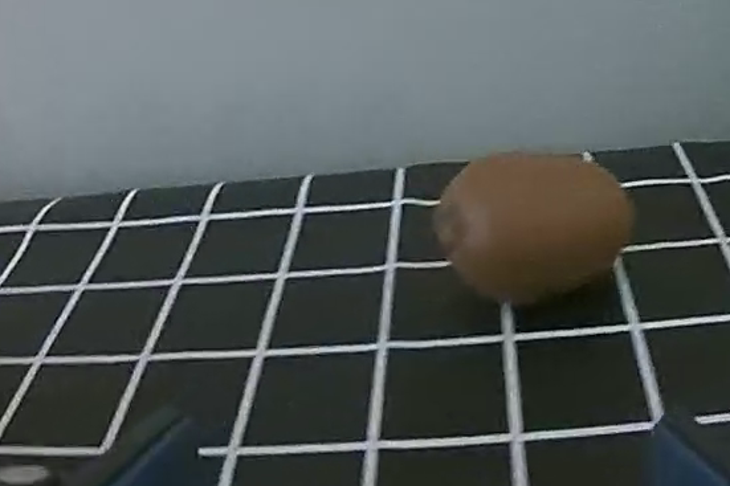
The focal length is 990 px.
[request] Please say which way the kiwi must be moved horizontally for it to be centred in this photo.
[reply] left
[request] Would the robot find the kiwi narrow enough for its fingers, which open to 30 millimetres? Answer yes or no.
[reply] no
